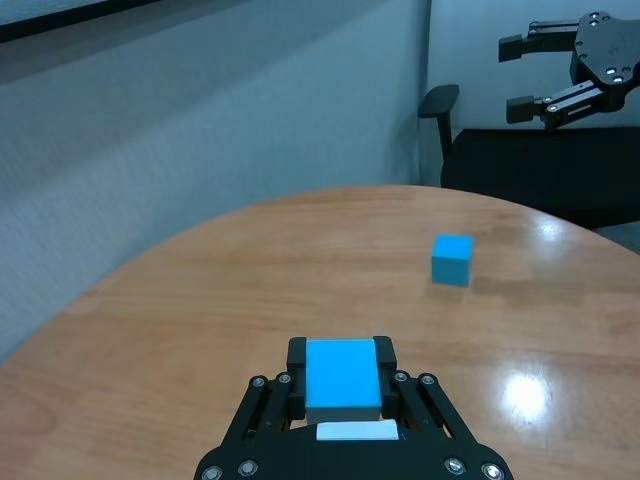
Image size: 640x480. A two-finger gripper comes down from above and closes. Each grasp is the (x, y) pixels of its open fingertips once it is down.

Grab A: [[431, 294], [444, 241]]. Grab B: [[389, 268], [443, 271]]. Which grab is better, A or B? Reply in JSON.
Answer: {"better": "A", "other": "finger_hits_object"}

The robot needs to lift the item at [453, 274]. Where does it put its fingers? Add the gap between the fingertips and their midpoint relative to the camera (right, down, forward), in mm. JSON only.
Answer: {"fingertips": [[422, 264], [484, 270]], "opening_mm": 51, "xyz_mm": [118, 20, 337]}

